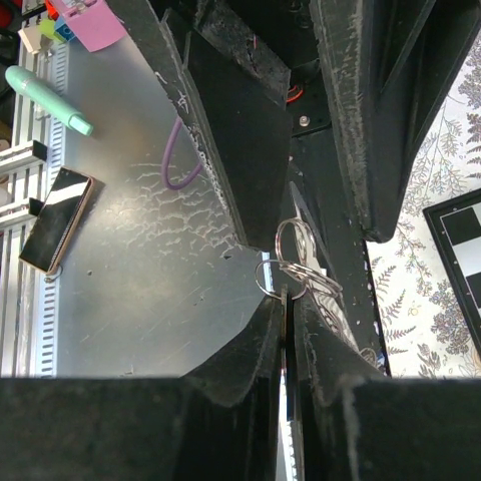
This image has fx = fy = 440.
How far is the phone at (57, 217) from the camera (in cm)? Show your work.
Actual size ≈ 16.0 cm
Edge pixels: (35, 267), (78, 173)
Apparent size = sqrt((78 - 35)^2 + (267 - 173)^2) = 103 px
Distance from the camera = focal length * actual size / apparent size = 440 * 16.0 / 103 = 68.3 cm
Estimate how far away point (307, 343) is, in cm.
9.6
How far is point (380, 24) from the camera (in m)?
0.113
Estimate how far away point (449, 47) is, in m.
0.130
